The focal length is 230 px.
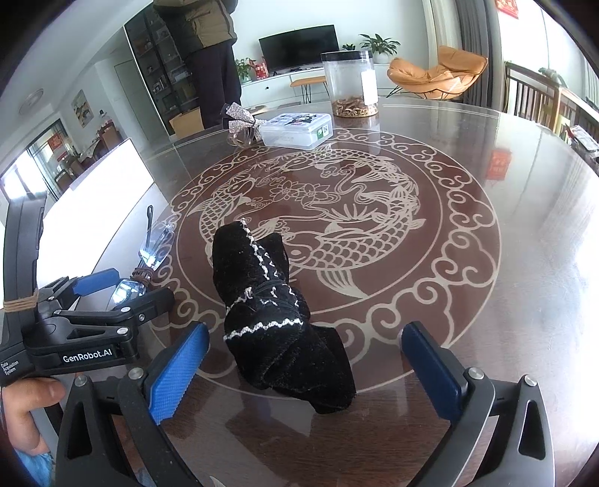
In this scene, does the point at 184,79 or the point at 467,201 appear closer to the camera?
the point at 467,201

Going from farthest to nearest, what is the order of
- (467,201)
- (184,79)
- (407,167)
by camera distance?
(184,79)
(407,167)
(467,201)

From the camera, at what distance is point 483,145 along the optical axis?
0.188 metres

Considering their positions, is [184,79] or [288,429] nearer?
[288,429]

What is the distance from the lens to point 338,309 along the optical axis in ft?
0.369

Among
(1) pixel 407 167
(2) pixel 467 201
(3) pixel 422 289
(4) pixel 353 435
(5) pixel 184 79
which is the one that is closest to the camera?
(4) pixel 353 435

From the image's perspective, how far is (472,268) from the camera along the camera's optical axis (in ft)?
0.351

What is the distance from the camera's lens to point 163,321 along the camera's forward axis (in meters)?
0.131

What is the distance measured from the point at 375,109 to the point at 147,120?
3625 mm

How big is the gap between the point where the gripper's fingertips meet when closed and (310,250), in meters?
0.043

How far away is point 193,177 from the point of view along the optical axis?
26.6 centimetres

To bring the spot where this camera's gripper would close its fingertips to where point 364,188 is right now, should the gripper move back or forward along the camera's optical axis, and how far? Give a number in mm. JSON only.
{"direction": "forward", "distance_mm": 40}

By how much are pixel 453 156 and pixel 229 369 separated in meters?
0.260

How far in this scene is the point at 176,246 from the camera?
0.175 m

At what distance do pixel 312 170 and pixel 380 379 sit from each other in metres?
0.179

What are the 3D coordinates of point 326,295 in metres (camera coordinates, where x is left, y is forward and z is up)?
(-0.012, 0.119, -0.019)

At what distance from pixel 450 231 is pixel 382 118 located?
0.764ft

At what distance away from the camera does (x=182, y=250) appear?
169 millimetres

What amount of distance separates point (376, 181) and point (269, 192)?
91mm

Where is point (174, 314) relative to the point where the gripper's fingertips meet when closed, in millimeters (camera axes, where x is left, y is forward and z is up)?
(86, 3, 0)

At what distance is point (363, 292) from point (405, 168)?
13.0cm

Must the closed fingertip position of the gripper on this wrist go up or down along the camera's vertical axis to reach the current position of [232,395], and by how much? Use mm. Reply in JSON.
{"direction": "down", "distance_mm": 29}

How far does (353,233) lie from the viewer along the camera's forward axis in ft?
0.466

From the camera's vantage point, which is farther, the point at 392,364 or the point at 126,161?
the point at 126,161

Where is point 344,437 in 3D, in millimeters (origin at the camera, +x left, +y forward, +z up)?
(-17, 74, -74)

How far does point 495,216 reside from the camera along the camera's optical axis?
0.123 metres

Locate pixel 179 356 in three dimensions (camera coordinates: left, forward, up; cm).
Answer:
(5.1, 8.0, -4.0)
